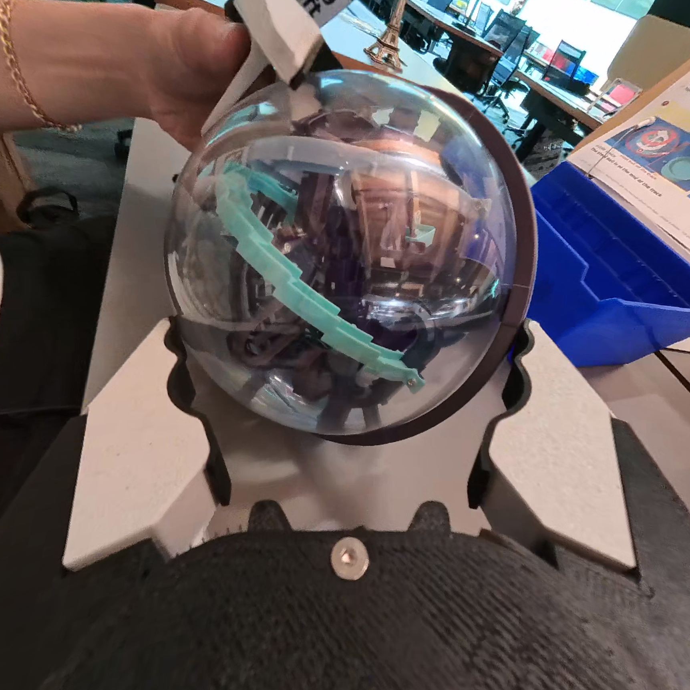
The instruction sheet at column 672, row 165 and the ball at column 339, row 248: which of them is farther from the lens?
Seen from the camera, of the instruction sheet at column 672, row 165 and the ball at column 339, row 248 the further one is the instruction sheet.
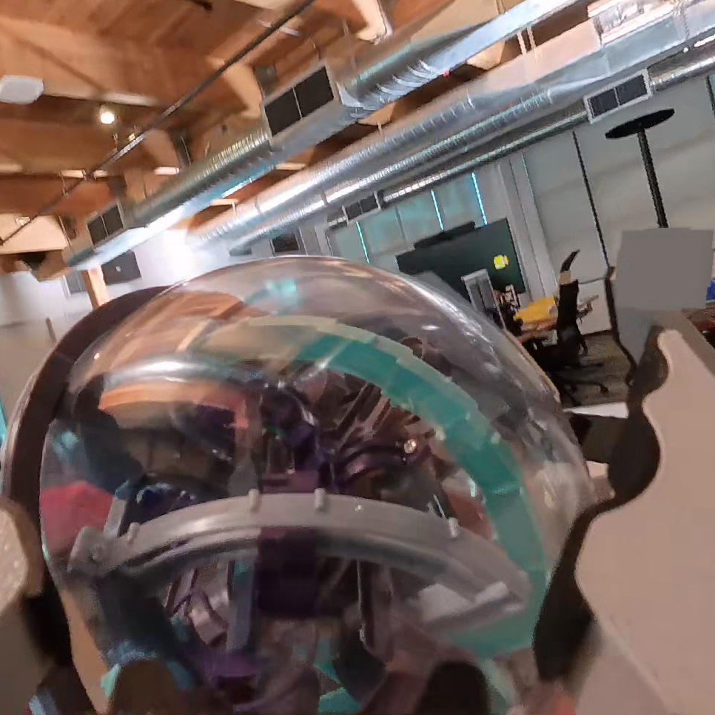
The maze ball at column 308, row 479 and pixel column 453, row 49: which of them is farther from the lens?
Seen from the camera, of the maze ball at column 308, row 479 and pixel column 453, row 49 the further one is pixel column 453, row 49.
